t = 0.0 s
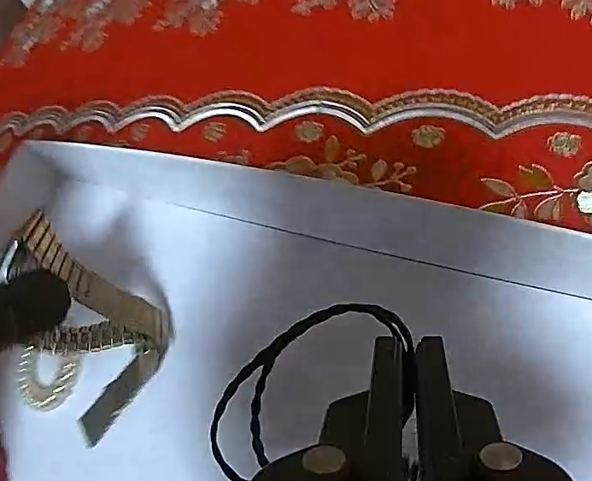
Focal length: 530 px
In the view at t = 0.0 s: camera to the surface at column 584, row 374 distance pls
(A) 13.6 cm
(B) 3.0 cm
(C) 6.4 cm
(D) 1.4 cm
(A) 13.6 cm
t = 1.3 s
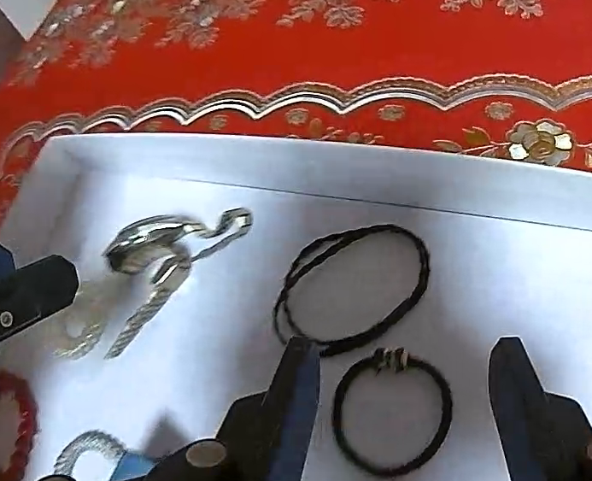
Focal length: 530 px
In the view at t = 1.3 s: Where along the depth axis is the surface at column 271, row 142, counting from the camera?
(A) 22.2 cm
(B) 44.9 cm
(A) 22.2 cm
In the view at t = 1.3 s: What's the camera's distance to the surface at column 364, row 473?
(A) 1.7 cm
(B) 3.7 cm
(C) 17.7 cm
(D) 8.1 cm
(C) 17.7 cm
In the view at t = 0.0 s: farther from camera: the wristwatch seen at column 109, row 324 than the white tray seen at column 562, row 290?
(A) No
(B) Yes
(B) Yes
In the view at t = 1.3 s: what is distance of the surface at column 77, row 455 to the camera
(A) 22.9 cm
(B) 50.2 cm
(A) 22.9 cm
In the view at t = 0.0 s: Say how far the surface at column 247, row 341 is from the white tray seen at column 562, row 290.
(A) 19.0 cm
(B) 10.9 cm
(B) 10.9 cm
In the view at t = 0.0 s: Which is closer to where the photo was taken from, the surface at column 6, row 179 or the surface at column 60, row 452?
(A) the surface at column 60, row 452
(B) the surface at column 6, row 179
(A) the surface at column 60, row 452
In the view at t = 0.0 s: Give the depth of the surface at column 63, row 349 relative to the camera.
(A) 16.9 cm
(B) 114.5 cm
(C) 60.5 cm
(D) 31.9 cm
(A) 16.9 cm
